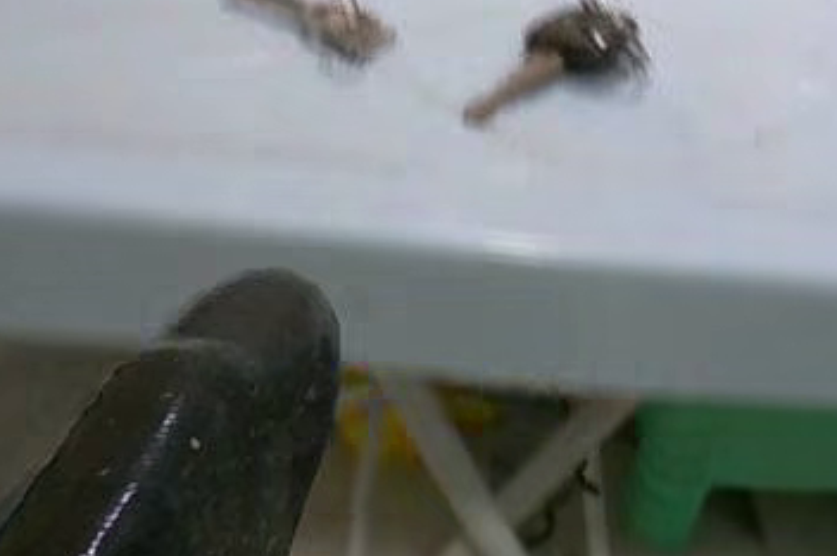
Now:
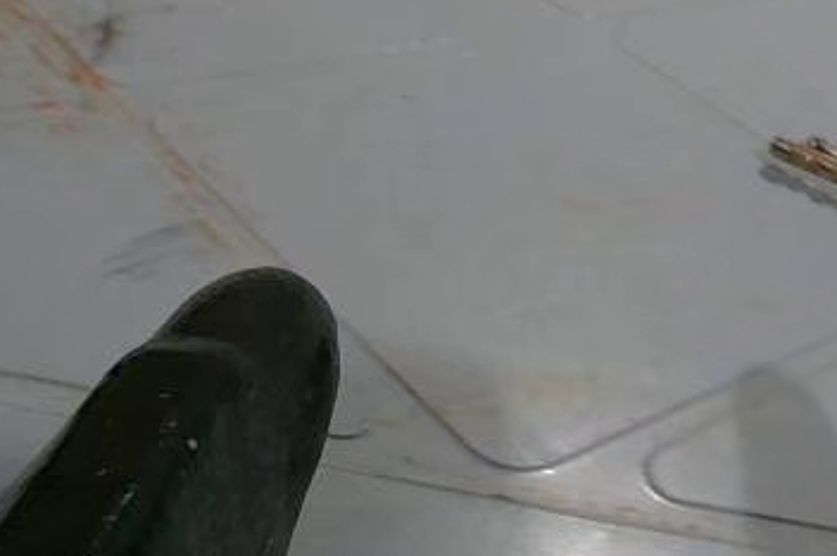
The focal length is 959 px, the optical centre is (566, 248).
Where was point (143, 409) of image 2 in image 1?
on the gripper
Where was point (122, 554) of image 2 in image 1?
on the gripper
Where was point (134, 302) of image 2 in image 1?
out of view
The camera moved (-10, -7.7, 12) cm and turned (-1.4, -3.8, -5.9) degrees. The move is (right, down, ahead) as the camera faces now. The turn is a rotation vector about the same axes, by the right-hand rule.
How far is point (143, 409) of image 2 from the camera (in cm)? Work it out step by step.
Match in image 1: it moves with the camera, so can't triangulate
Depth by eye ≈ 6.8 cm
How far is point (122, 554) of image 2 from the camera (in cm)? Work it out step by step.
Match in image 1: it moves with the camera, so can't triangulate
Depth by eye ≈ 5.9 cm
